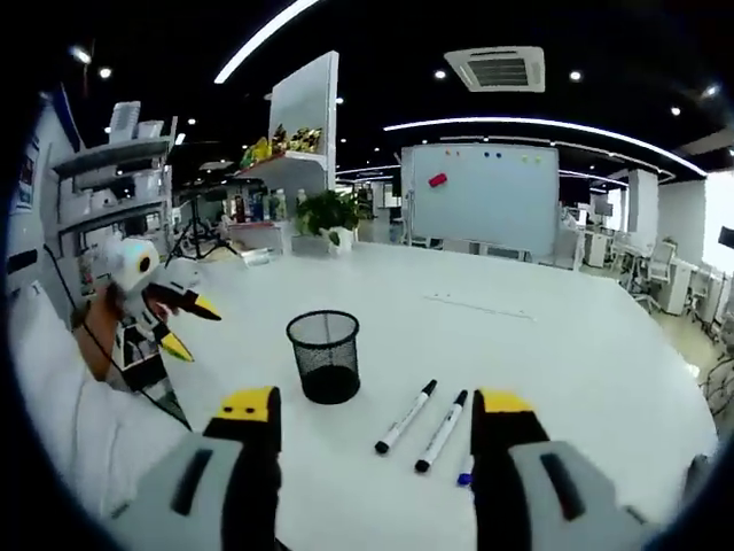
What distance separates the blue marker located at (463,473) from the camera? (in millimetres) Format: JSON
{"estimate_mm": 158}

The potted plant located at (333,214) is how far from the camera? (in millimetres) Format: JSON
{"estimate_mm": 986}

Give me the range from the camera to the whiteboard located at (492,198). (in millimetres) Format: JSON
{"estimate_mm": 1180}

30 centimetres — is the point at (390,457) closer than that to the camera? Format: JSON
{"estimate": true}

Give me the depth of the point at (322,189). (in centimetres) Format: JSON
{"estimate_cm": 131.6}

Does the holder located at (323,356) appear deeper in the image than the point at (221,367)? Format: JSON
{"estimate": false}

